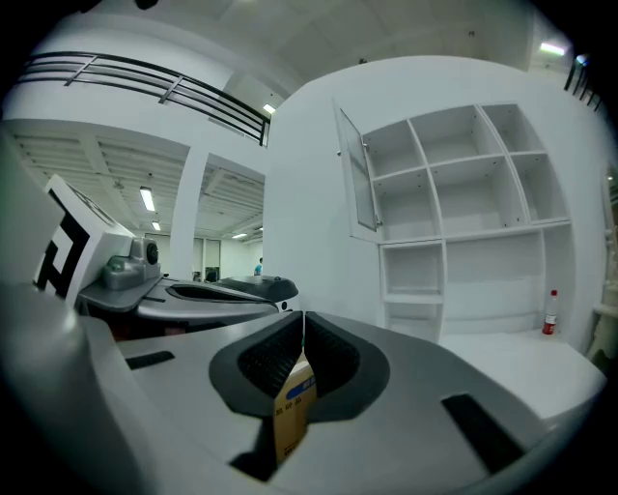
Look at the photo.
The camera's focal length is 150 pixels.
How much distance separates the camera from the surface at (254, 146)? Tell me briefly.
I'd say 1697 millimetres.

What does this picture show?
A fisheye view of a bright white room where a grey gripper holds a tan packet-like item, with mostly empty white shelves, a bottle on a white surface, and another grey robotic device in the background.

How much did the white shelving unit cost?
Can't tell from the photo.

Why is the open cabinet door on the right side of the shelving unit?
The open cabinet door is actually on the left side of the shelving unit.

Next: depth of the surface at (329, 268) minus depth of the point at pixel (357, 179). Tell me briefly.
by 555 millimetres

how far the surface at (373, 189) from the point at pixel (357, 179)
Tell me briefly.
Just about 185 millimetres.

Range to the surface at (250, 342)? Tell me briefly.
I'd say 61 millimetres.

